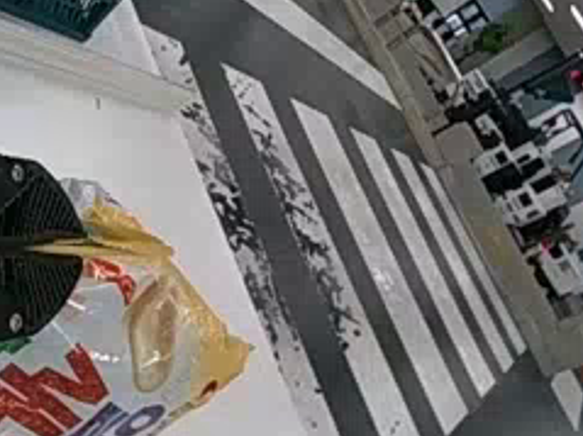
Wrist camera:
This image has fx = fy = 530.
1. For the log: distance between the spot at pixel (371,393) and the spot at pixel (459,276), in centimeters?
About 269.8 cm, straight-line.
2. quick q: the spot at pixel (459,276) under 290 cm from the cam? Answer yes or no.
no
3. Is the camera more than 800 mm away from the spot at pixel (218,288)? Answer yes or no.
no
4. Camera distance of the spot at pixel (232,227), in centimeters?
The camera is 216.7 cm from the spot at pixel (232,227).
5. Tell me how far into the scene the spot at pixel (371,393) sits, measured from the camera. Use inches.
Depth: 96.5 in.
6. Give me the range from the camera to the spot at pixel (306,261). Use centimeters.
The camera is 255.8 cm from the spot at pixel (306,261).
